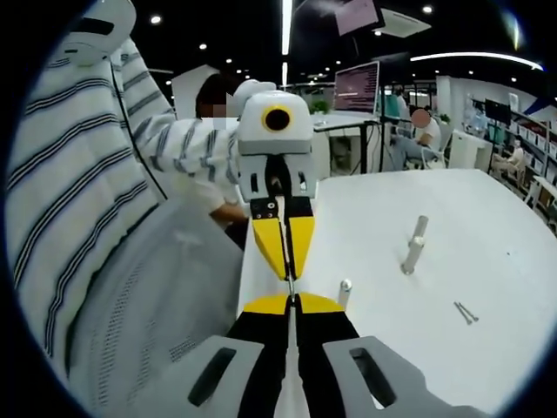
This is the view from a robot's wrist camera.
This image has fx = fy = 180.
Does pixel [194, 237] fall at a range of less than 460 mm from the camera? Yes.
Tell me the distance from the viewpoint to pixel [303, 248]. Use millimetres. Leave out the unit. 131
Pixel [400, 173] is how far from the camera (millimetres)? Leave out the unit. 562
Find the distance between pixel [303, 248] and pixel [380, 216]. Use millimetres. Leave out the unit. 318
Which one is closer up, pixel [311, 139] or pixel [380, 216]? pixel [311, 139]
